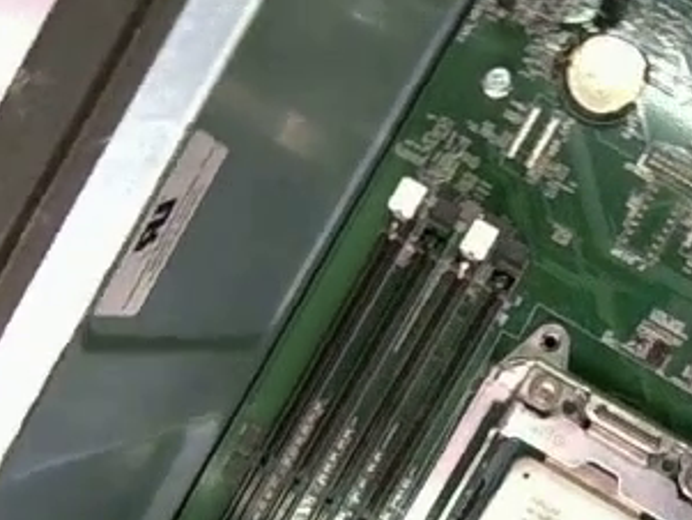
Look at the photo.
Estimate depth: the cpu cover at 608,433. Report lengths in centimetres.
22.5
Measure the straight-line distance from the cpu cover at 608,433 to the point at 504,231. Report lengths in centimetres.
5.9
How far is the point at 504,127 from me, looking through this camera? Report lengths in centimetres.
24.3
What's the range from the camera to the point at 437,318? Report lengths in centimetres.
23.6
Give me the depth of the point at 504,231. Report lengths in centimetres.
24.0
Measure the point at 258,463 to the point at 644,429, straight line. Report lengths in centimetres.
10.2
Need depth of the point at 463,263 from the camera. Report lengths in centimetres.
23.1
